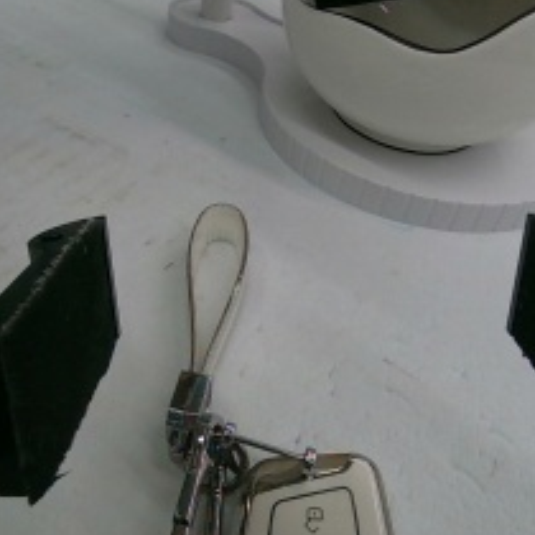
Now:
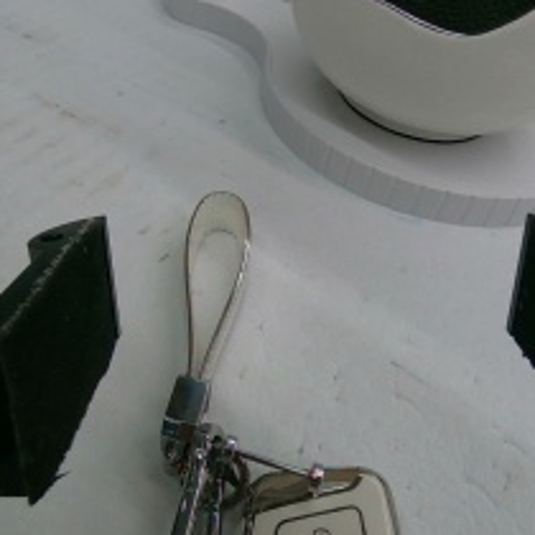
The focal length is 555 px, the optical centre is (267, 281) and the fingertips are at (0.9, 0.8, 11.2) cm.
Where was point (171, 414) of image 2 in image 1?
[175, 405]
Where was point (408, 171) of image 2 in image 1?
[399, 181]
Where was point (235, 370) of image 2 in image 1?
[235, 368]
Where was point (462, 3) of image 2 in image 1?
[441, 23]
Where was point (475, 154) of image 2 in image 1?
[463, 163]
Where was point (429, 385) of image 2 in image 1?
[419, 380]
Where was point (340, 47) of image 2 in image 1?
[330, 66]
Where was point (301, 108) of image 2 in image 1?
[297, 125]
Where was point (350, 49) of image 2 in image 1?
[340, 69]
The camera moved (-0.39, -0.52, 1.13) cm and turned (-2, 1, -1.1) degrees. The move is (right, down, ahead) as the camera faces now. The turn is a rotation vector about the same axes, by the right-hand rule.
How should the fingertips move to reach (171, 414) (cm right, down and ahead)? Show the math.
In image 1: (175, 405)
Lens distortion: small
Without the rotation = (175, 405) rotated by (2, -1, 1.1) degrees = (164, 383)
Disparity in y = 383 - 414 = -31 px
Pixels from centre = 383 - 281 = 102 px
Depth = (focal length × move down - pixels from centre × move ahead) / disparity = (555 × (-0.52) - 102 × 1.13) / (-31) = (-288.6 - 115.26) / (-31) = -403.86 / (-31) = 13.0 cm
Right of the camera = (x - centre x) × depth / focal length = (171 - 267) × 13.0 / 555 = -2.2 cm
Down from the camera = (y - centre y) × depth / focal length = (414 - 281) × 13.0 / 555 = 3.1 cm
Offset = (right, down, depth) - fingertips = (-2.2, 3.1, 13.0) - (0.9, 0.8, 11.2) = (-3.1, 2.3, 1.8) cm
Is that point where the fingertips would close? no
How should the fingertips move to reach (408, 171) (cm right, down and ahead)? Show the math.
In image 1: (399, 181)
Lens distortion: small
Without the rotation = (399, 181) rotated by (2, -1, 1.1) degrees = (392, 164)
Disparity in x = 392 - 408 = -16 px
Pixels from centre = 392 - 267 = 125 px
Depth = (focal length × move right - pixels from centre × move ahead) / disparity = (555 × (-0.39) - 125 × 1.13) / (-16) = (-216.45 - 141.25) / (-16) = -357.7 / (-16) = 22.4 cm
Right of the camera = (x - centre x) × depth / focal length = (408 - 267) × 22.4 / 555 = 5.7 cm
Down from the camera = (y - centre y) × depth / focal length = (171 - 281) × 22.4 / 555 = -4.4 cm
Offset = (right, down, depth) - fingertips = (5.7, -4.4, 22.4) - (0.9, 0.8, 11.2) = (4.8, -5.2, 11.2) cm
Is that point where the fingertips would close? no
